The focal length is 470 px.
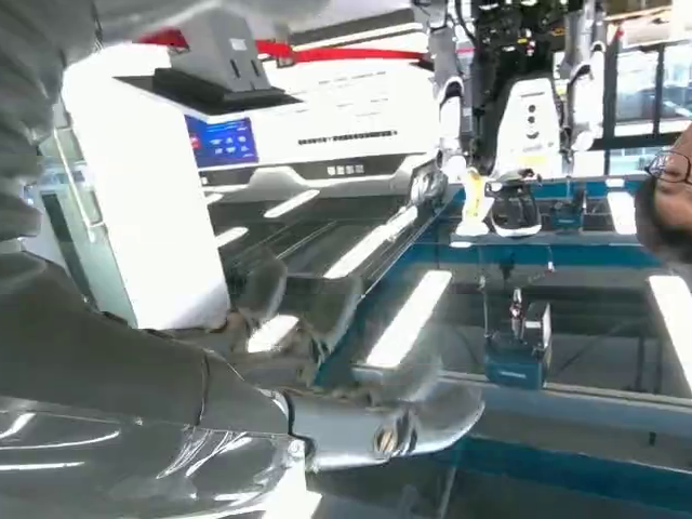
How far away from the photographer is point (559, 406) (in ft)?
7.434

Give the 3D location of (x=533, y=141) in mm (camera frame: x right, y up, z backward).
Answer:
(727, 459, -1794)

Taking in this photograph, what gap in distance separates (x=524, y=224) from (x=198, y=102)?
1423mm

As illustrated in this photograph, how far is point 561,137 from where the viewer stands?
1913 mm

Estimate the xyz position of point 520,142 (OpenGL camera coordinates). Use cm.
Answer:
(67.6, 45.5, -179.5)

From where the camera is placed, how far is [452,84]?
1.776m

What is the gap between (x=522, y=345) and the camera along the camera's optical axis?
216.7 cm

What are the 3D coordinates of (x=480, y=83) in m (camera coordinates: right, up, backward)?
(0.527, 0.688, -1.818)

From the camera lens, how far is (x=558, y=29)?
171.7 cm

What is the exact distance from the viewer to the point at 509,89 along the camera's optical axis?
172.5cm

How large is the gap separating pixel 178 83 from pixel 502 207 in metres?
1.390

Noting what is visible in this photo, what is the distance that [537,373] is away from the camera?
2135 millimetres

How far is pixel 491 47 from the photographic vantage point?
176.1 centimetres

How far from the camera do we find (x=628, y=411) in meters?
2.148
